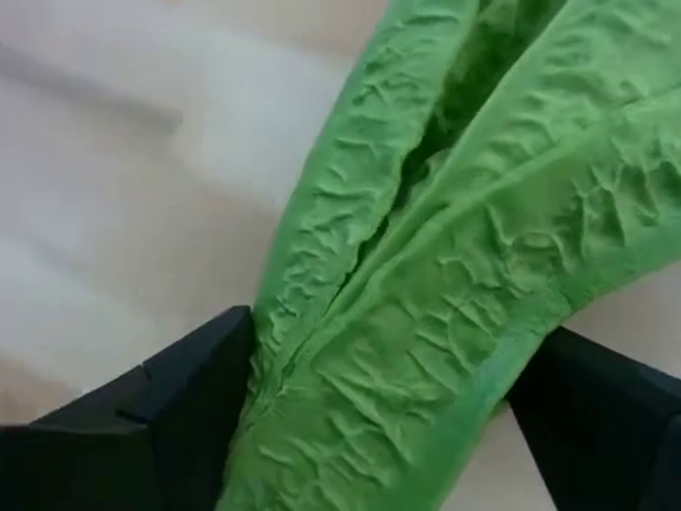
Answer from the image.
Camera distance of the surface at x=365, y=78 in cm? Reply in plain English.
9.1 cm from the camera.

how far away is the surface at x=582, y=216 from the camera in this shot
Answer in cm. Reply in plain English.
The camera is 7.5 cm from the surface at x=582, y=216.

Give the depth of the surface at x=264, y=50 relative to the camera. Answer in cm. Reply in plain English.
About 12.7 cm from the camera.

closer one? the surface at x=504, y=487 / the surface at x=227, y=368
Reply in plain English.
It's the surface at x=227, y=368.

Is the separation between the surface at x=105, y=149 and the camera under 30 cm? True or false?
True

